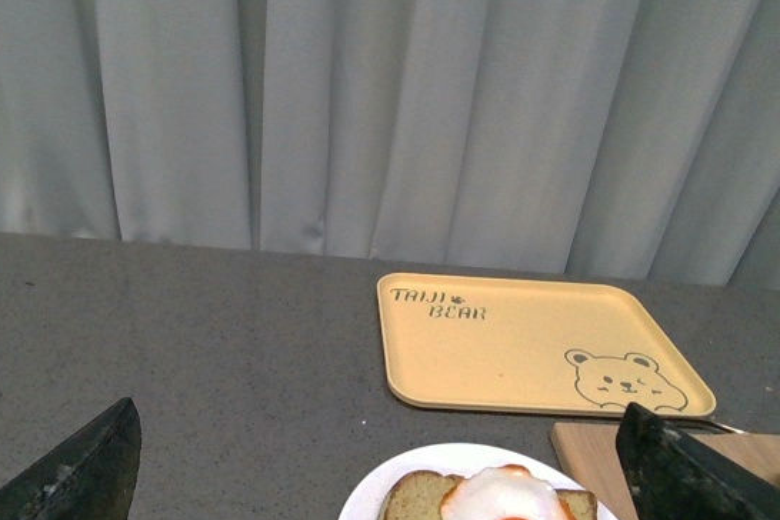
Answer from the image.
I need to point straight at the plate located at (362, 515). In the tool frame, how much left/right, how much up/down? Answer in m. right by 0.017, down by 0.239
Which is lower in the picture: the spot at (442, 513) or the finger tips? the spot at (442, 513)
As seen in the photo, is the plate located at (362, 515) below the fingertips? yes
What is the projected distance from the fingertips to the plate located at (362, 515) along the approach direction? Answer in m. 0.184
